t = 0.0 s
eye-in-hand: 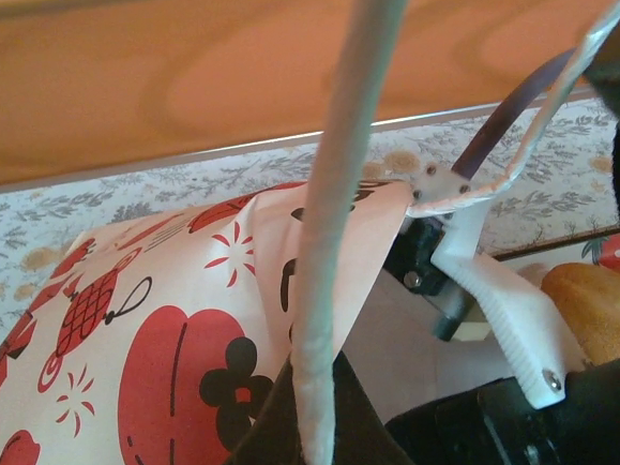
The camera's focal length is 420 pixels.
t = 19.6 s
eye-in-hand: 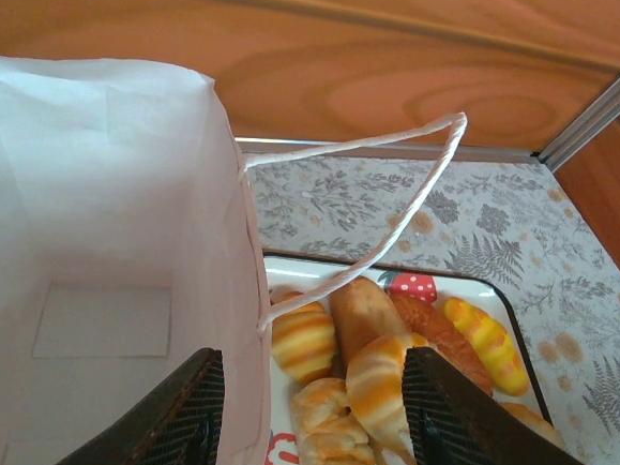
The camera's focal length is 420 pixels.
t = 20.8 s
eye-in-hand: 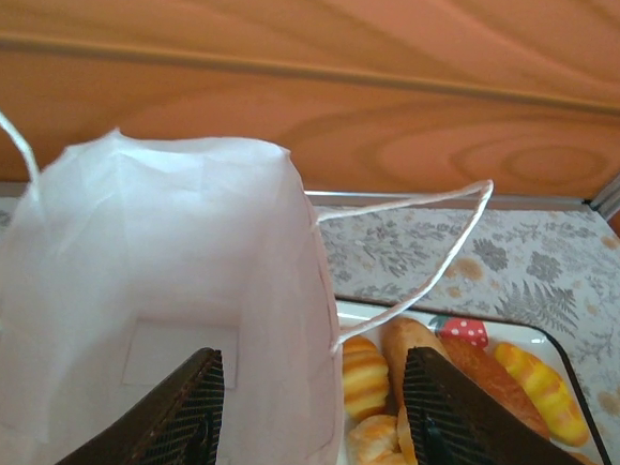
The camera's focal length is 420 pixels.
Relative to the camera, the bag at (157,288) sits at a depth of forty-one centimetres.
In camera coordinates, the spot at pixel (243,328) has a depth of forty-five centimetres.
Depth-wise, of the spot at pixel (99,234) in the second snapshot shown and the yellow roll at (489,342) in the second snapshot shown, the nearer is the spot at pixel (99,234) in the second snapshot shown.
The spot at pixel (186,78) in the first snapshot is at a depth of forty-seven centimetres.
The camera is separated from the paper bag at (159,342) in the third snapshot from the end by fourteen centimetres.
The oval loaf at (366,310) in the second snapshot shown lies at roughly forty-three centimetres from the camera.
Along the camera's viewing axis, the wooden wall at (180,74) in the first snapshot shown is forty-seven centimetres out.
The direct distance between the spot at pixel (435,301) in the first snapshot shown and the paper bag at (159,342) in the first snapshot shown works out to nine centimetres.
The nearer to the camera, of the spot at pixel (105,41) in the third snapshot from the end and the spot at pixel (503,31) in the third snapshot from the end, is the spot at pixel (105,41) in the third snapshot from the end.
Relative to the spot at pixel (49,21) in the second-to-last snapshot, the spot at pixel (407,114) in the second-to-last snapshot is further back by twenty-five centimetres.
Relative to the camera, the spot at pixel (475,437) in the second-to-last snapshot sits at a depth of six centimetres.
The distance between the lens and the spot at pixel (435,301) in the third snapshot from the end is fourteen centimetres.
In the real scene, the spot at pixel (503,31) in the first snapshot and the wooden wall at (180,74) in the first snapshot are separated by thirty-nine centimetres, point to point.
